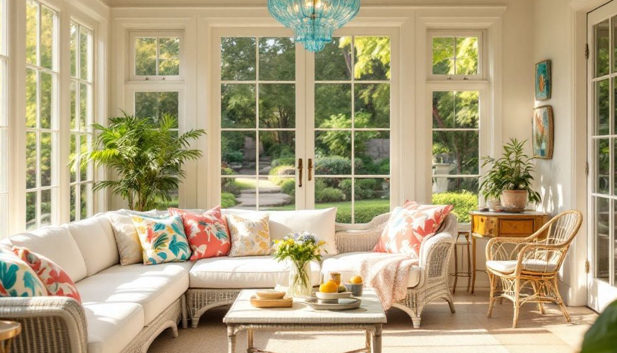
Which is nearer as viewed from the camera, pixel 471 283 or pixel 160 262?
pixel 160 262

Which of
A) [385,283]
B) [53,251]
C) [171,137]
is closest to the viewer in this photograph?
[53,251]

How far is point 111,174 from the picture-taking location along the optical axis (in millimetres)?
6585

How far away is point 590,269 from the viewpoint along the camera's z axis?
556cm

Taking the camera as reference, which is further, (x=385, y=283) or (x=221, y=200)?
(x=221, y=200)

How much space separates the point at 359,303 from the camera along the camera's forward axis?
3814 millimetres

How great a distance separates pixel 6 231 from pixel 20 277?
161 cm

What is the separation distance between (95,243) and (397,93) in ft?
10.7

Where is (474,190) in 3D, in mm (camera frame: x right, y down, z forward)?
(1632, 138, 6724)

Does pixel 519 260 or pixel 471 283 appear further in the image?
pixel 471 283

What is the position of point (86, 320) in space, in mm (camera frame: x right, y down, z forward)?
(-1025, 663, 3147)

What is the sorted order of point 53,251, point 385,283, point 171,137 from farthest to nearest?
point 171,137 → point 385,283 → point 53,251

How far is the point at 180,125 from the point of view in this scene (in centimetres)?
666

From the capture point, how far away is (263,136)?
6737 millimetres

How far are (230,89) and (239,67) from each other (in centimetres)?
23

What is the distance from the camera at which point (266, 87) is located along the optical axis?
265 inches

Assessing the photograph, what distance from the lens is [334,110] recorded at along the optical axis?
675cm

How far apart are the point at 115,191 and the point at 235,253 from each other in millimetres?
1421

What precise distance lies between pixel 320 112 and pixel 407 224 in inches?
67.2

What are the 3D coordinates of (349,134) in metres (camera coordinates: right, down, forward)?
(0.41, -0.41, 6.75)

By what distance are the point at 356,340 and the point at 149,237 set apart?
1.79m

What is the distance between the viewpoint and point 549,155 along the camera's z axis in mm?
6057

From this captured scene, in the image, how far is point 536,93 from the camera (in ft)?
21.1
